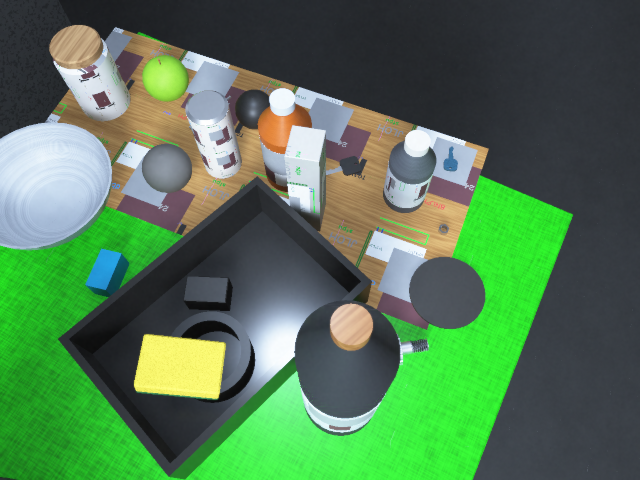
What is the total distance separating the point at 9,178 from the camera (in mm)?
784

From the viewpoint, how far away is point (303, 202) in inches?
27.78

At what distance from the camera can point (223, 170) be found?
785mm

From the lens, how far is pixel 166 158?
2.448 feet

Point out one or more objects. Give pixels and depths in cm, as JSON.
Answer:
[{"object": "key", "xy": [347, 167], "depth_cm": 81.2}, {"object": "ball", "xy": [251, 107], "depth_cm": 79.6}]

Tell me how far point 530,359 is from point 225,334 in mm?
968

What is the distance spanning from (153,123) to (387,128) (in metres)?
0.348

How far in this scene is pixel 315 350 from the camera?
17.27 inches

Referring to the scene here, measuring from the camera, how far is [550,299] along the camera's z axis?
148.0 centimetres

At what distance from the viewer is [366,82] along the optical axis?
1.779 metres

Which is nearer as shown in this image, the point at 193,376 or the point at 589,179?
the point at 193,376

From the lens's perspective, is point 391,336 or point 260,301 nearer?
point 391,336

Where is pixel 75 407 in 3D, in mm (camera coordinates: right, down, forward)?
(-291, 200, 679)

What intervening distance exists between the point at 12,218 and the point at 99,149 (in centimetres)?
15.0

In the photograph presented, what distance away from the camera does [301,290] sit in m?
0.735

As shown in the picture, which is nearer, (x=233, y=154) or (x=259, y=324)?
(x=259, y=324)

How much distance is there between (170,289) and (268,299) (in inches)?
5.04

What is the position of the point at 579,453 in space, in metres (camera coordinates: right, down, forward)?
(0.603, 0.496, 1.324)
